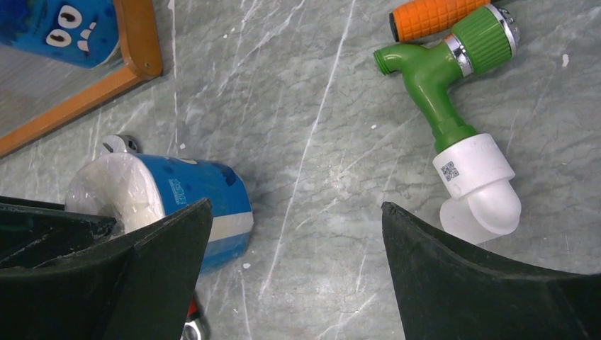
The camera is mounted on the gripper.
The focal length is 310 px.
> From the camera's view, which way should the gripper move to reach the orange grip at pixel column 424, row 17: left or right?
right
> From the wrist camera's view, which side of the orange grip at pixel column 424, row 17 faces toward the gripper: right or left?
left
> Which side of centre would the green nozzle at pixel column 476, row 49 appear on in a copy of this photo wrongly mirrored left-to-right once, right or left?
left
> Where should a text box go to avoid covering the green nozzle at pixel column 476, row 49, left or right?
left
